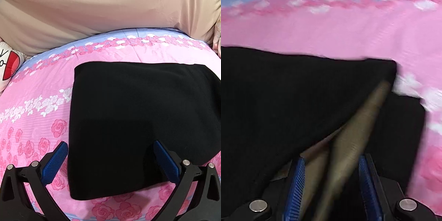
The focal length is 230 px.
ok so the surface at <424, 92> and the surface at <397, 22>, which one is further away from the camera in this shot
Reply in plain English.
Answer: That's the surface at <397, 22>.
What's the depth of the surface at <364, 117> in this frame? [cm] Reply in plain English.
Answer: The depth is 17.3 centimeters.
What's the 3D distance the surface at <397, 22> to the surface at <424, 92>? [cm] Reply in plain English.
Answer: About 13.9 centimeters apart.
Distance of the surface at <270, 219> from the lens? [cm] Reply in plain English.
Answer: It's 7.4 centimeters away.
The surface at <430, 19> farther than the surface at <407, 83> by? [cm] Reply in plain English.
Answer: Close to 7.1 centimeters.
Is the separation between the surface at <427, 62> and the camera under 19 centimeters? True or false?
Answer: False
